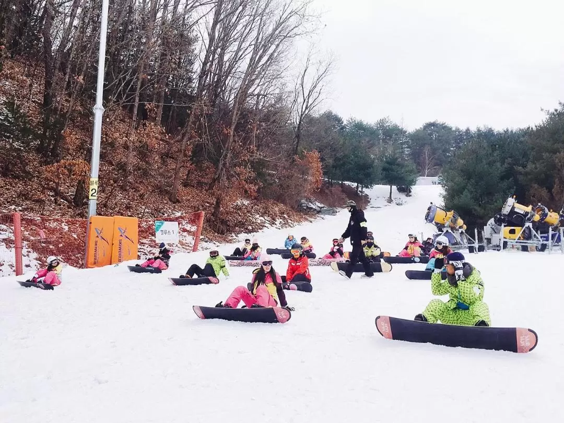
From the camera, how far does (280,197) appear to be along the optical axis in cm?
3192

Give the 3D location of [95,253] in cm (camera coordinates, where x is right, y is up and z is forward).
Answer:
(-523, -117, 1254)

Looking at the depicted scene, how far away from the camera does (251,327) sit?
19.7ft

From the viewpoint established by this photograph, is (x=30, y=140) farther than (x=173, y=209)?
No

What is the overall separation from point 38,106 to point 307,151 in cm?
2397

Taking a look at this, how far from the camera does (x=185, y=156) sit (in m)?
25.3

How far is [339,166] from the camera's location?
147 ft

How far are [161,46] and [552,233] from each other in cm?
1849

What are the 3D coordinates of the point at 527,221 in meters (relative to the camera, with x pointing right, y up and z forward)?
(10.94, -0.43, 19.89)

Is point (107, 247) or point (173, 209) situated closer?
point (107, 247)

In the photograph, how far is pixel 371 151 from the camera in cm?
5119

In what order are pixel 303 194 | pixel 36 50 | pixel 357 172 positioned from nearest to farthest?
1. pixel 36 50
2. pixel 303 194
3. pixel 357 172

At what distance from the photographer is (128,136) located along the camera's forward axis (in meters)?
17.9

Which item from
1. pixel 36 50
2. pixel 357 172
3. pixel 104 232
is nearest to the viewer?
pixel 104 232

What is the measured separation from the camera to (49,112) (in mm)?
16500

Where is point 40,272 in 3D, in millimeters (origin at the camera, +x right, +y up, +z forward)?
(-5001, -1260, 9234)

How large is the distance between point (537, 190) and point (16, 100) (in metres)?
30.2

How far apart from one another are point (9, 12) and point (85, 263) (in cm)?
1127

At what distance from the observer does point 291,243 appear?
17344 mm

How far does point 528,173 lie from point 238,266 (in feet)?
84.3

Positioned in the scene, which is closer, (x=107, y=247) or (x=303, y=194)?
(x=107, y=247)

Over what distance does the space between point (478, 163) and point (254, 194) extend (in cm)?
1568

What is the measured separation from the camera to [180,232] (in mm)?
18406
